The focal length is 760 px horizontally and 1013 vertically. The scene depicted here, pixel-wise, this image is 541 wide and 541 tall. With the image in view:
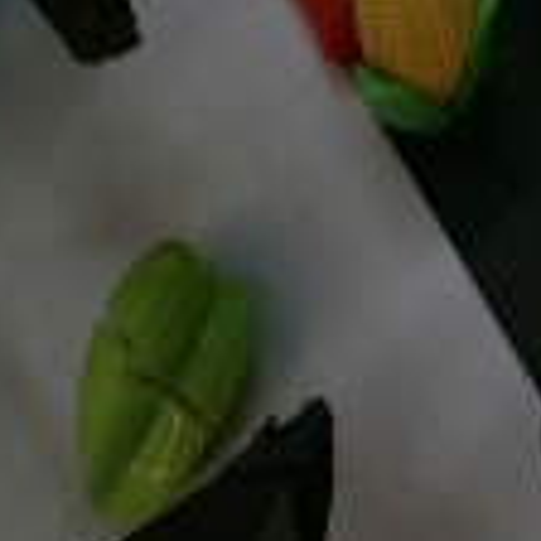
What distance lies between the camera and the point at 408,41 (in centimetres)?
22.0

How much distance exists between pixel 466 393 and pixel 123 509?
115 mm

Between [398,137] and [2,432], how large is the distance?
0.556 ft

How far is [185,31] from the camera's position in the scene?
30.3 cm

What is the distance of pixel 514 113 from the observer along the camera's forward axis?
0.260 m

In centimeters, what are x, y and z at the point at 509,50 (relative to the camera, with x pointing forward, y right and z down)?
(26.4, 8.4, -5.8)

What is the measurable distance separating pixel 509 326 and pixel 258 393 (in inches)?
3.54

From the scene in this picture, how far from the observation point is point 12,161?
31.8 cm

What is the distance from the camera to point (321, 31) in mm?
269

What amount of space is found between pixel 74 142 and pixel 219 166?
0.059m

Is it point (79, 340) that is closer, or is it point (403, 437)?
point (403, 437)

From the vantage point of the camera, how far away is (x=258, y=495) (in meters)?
0.106

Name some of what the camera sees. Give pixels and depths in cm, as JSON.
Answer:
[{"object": "green vegetable", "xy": [161, 374], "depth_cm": 24.2}]

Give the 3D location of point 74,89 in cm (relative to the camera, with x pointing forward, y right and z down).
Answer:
(31.4, -7.3, -5.1)

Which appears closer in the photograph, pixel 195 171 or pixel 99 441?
pixel 99 441

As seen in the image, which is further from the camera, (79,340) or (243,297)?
(79,340)

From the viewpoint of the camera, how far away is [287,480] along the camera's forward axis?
112 millimetres

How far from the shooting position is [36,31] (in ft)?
1.059
